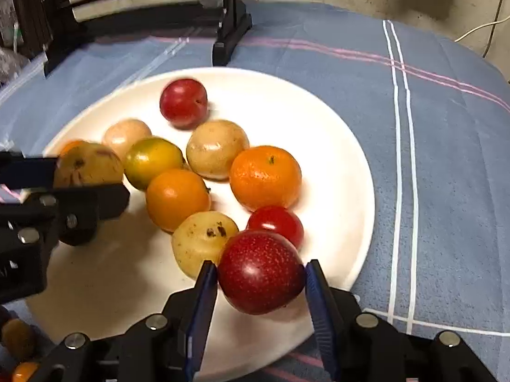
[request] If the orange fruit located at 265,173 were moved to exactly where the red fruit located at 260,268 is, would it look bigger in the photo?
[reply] yes
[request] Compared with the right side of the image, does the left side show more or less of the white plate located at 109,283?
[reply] more
